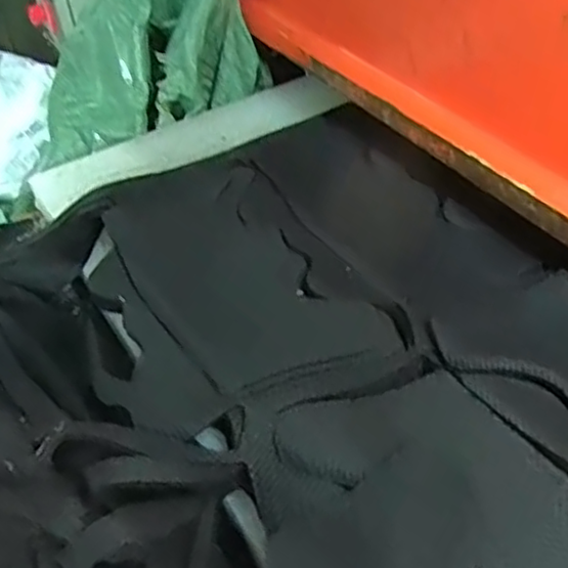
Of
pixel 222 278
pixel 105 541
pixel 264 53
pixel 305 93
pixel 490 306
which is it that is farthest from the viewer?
pixel 264 53

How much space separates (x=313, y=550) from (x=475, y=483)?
102 millimetres

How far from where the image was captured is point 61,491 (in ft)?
1.437

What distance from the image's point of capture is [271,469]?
1.437 ft

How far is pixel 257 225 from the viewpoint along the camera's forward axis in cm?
61.5

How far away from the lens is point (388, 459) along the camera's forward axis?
43.6cm

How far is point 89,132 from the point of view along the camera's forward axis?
83.5 cm

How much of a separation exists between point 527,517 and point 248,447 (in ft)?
0.548

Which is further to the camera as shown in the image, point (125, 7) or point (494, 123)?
point (125, 7)

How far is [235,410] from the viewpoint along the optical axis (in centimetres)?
47.5

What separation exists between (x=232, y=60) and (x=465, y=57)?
1.061 feet

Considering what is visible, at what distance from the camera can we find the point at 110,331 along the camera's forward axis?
0.544 meters

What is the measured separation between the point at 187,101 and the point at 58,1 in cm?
65.4

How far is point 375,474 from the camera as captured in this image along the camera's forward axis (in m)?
0.429

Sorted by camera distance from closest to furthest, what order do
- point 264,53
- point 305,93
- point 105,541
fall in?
point 105,541, point 305,93, point 264,53

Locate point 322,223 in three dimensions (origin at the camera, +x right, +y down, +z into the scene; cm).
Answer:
(3.3, -5.1, 60.3)

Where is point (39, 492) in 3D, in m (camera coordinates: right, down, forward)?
(-0.146, 0.124, 0.437)

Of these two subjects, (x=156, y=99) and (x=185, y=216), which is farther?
(x=156, y=99)

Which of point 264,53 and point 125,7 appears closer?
point 125,7

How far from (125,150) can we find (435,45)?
32.4 cm

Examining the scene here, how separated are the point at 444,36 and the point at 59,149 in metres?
0.471

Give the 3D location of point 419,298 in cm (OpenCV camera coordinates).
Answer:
(9.8, 1.0, 52.0)

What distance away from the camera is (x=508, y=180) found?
53.0cm
